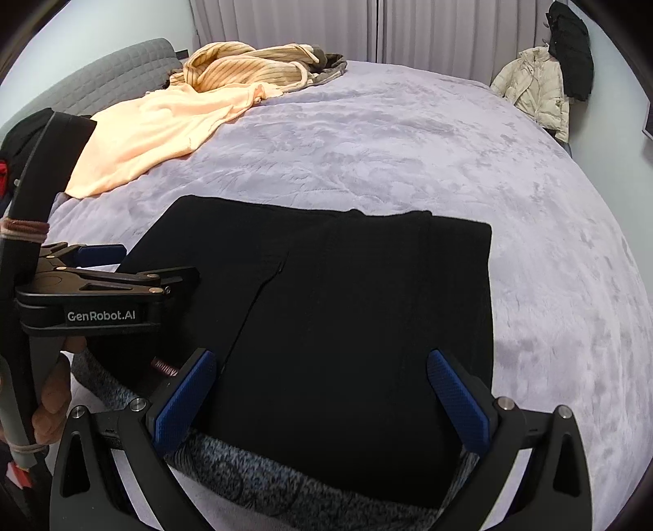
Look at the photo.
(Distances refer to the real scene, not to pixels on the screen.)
Input: What distance separates the point at (138, 121) from the point at (261, 197)?
Output: My estimate is 54.0cm.
Input: What distance separates the point at (312, 435) from the point at (152, 213)?
Output: My estimate is 32.8cm.
Input: What distance separates the point at (261, 115) from the point at (262, 451)?
Output: My estimate is 53.1cm.
Input: What's the camera's distance to the point at (262, 451)?
Output: About 9.0cm from the camera.
